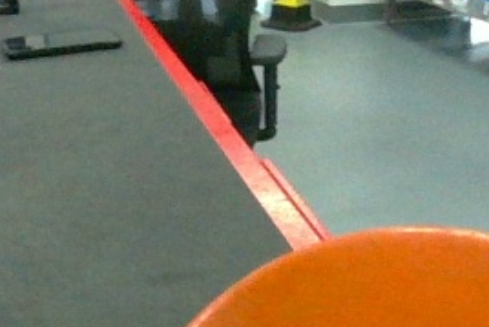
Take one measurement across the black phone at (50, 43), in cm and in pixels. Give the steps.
Actual span ~ 16.3 cm
Opposite edges: (2, 49), (116, 36)
Apparent span = sqrt((116 - 2)**2 + (49 - 36)**2) = 115 px
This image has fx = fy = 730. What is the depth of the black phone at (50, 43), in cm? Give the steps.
Depth = focal length * actual span / apparent span = 730 * 16.3 / 115 = 103.5 cm
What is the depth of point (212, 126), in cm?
81.6
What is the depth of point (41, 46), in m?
1.04
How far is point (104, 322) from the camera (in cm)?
48.9
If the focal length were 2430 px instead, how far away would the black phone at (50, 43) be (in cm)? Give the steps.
Depth = focal length * actual span / apparent span = 2430 * 16.3 / 115 = 344.4 cm
